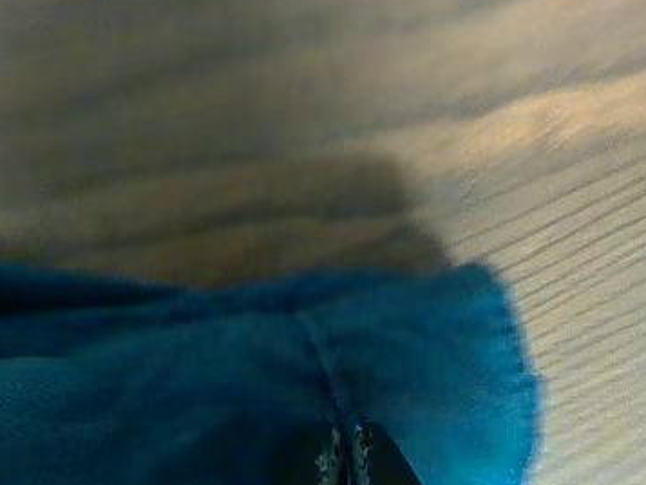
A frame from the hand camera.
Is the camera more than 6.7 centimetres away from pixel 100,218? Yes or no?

yes

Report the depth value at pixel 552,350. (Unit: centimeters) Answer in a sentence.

The depth is 15.6 centimetres.

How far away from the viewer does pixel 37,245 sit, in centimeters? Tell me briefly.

Approximately 13.2 centimetres.

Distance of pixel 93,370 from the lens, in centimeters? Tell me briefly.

Estimated at 13.1 centimetres.

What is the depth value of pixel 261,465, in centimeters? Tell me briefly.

Approximately 13.9 centimetres.

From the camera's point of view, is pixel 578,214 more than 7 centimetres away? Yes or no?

yes

